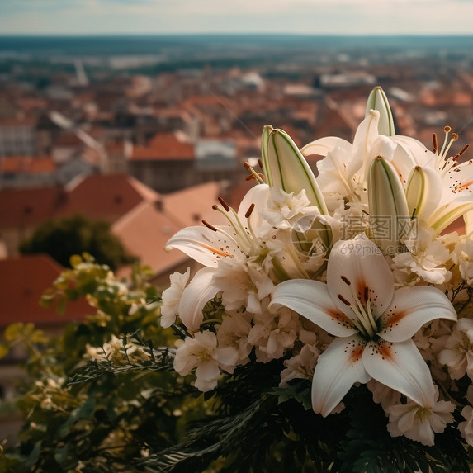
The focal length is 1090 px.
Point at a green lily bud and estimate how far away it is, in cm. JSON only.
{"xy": [293, 179], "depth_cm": 108.9}
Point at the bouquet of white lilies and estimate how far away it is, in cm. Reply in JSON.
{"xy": [392, 286], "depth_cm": 107.9}
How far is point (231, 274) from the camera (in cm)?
108.0
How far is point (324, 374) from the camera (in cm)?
107.0
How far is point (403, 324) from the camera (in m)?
1.07
